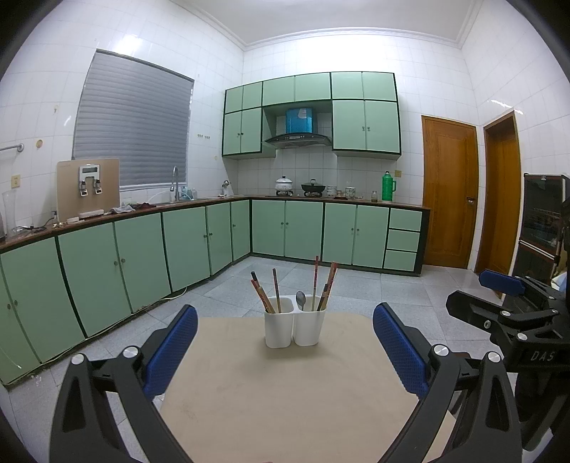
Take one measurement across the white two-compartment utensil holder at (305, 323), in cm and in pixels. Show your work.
True span: about 14.3 cm
Edges: (264, 322), (323, 319)
Span in pixels = sqrt((323 - 264)^2 + (322 - 319)^2) = 59 px
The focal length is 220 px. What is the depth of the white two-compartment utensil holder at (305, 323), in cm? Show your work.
Distance = focal length * true span / span in pixels = 220 * 14.3 / 59 = 53.3 cm
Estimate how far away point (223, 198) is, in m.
2.23
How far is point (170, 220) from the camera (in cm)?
158.2
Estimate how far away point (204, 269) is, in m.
2.00
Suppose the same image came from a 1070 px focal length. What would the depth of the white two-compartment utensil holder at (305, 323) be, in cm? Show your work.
Distance = focal length * true span / span in pixels = 1070 * 14.3 / 59 = 259.3 cm
